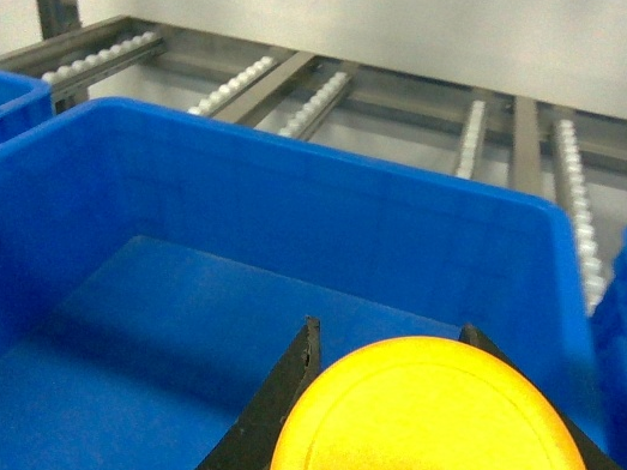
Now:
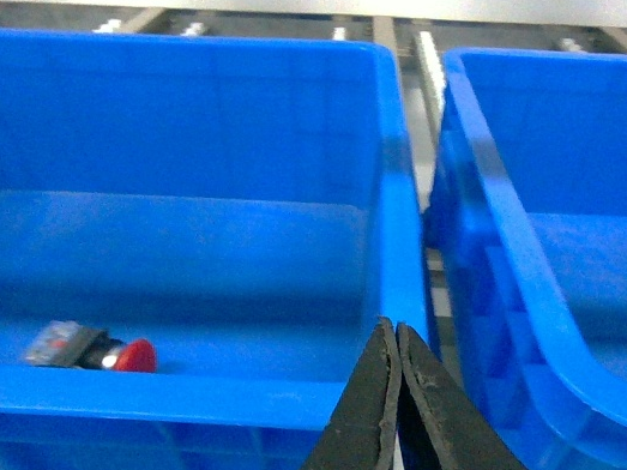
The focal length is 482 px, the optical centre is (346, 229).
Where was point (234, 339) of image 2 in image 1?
hidden
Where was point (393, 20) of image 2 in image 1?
[536, 104]
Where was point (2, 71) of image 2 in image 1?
[192, 152]
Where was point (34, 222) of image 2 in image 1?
[182, 281]
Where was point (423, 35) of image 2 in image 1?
[564, 124]
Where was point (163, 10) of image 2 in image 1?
[313, 56]
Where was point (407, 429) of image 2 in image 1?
on the gripper
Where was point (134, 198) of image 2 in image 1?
[273, 275]
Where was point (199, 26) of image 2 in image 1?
[343, 77]
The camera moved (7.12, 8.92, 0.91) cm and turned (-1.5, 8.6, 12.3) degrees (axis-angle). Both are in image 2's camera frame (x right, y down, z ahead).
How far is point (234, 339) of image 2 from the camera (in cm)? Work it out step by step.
In image 1: hidden, so can't triangulate
Depth ≈ 35.9 cm
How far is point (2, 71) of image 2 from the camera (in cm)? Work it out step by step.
In image 1: (192, 152)
Lens distortion: small
Corrected for the turn = (192, 152) rotated by (1.5, -8.6, -12.3) degrees = (92, 179)
Shift in y = 179 - 71 = 108 px
Pixels from centre = 179 - 229 = -50 px
Depth = (focal length * move down - pixels from centre * move ahead) / shift = (482 * 8.92 - (-50) * 0.91) / 108 = (4299.44 - (-45.5)) / 108 = 4344.94 / 108 = 40.2 cm
